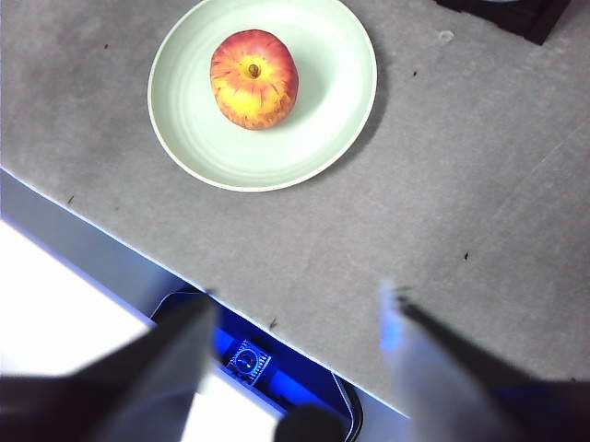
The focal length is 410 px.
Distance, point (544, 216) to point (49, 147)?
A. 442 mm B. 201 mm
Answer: A.
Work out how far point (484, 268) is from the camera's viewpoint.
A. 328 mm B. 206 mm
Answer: A.
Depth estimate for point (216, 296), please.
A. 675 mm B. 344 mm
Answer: B.
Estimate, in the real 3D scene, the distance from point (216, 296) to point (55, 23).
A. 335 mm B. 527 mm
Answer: A.
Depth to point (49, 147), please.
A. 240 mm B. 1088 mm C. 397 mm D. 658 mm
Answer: C.
